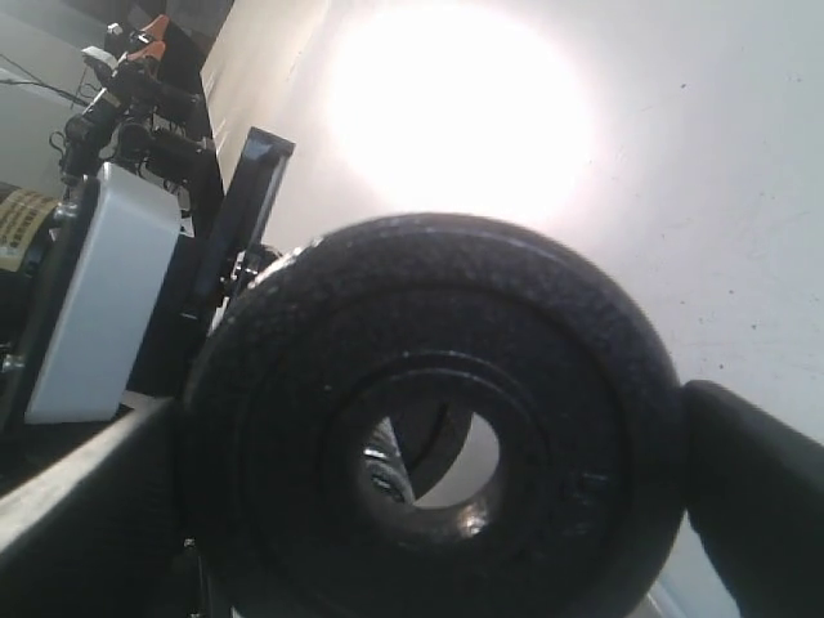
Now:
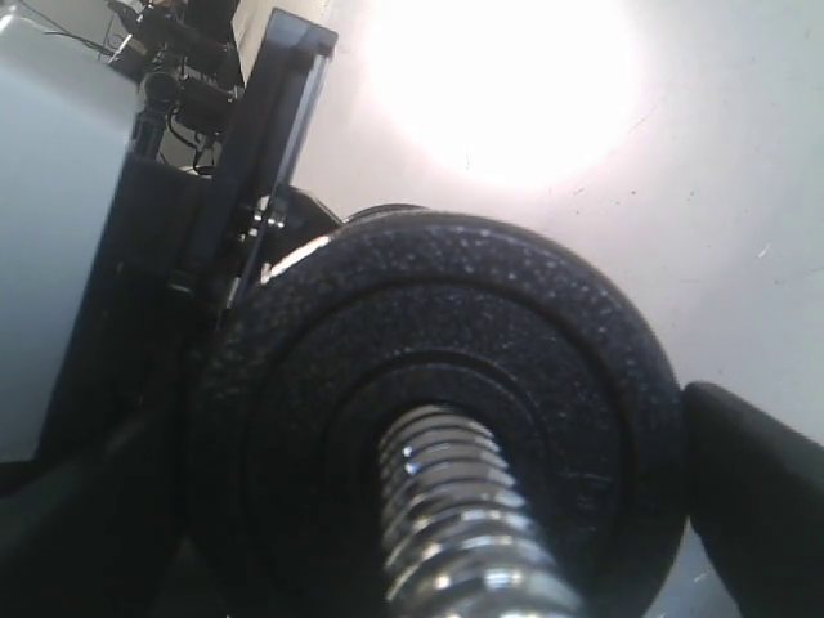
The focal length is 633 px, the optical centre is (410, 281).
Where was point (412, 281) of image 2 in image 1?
moved
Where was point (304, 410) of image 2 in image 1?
moved
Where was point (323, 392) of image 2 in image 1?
moved
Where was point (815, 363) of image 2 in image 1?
hidden
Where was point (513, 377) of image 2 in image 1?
moved
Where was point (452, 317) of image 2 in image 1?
moved
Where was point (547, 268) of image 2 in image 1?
moved
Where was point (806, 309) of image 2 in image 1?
hidden
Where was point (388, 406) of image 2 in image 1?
moved
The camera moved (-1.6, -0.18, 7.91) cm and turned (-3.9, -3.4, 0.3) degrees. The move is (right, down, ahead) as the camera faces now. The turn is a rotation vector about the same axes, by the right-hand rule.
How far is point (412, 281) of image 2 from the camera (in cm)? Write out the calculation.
In image 1: it moved, so can't triangulate
Estimated depth ≈ 9.3 cm
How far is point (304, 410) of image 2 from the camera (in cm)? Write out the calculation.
In image 1: it moved, so can't triangulate
Estimated depth ≈ 9.4 cm
